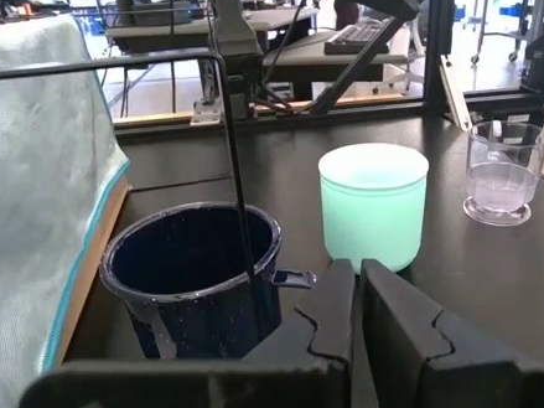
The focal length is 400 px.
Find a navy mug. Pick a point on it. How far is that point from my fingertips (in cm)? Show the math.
Where the fingertips would meet: pixel (357, 280), depth ≈ 11.0 cm
Navy mug: pixel (206, 311), depth ≈ 20.3 cm
Ahead = object depth − fingertip depth = 20.3 − 11.0 = 9.3 cm
Right of the fingertips ≈ -6.8 cm
Down from the fingertips ≈ 3.2 cm
Straight-line distance = √(ahead² + right² + down²) = √(9.3² + (-6.8)² + 3.2²) = 12.0 cm
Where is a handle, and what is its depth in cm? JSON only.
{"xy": [294, 279], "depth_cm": 23.9}
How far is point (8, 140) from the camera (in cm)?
22.8
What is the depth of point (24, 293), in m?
0.220
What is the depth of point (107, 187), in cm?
40.1
